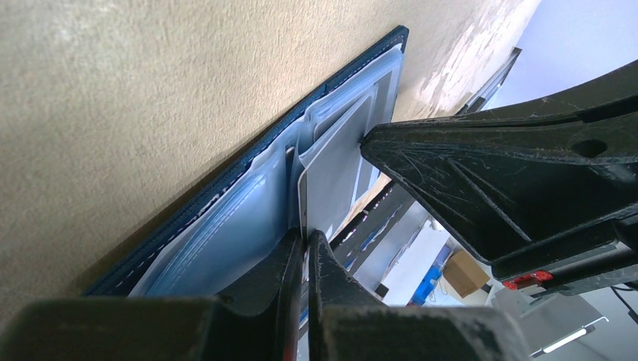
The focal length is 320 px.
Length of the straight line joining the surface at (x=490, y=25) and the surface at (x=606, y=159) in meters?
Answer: 0.250m
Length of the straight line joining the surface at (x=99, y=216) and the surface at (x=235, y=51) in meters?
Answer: 0.048m
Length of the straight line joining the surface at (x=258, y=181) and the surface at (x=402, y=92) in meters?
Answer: 0.127m
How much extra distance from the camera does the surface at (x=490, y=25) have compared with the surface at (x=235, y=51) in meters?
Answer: 0.223m
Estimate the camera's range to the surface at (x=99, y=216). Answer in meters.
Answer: 0.070m
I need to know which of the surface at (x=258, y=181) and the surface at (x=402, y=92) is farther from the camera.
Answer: The surface at (x=402, y=92)
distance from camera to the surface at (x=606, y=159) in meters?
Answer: 0.103m
